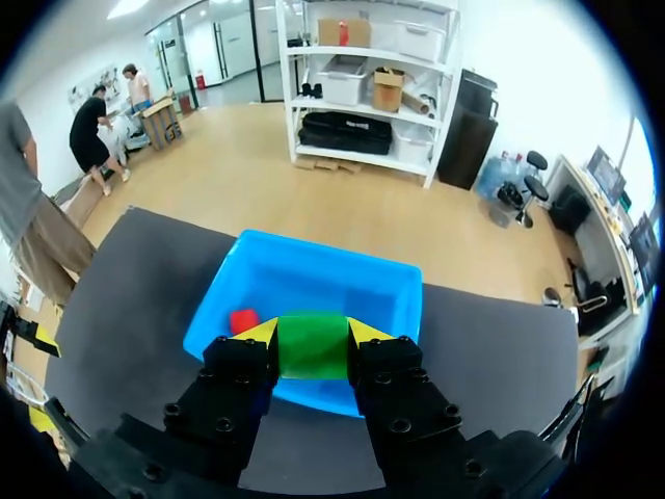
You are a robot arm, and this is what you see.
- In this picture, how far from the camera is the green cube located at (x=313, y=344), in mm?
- Close to 97 millimetres.
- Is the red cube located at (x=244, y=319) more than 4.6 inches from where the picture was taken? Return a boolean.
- true
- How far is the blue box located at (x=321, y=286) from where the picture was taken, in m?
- Around 0.297 metres.
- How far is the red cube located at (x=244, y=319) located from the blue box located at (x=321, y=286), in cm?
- The distance is about 11.3 centimetres.
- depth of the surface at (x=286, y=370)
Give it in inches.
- The surface at (x=286, y=370) sits about 3.7 inches away.
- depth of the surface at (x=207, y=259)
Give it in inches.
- The depth is 13.2 inches.
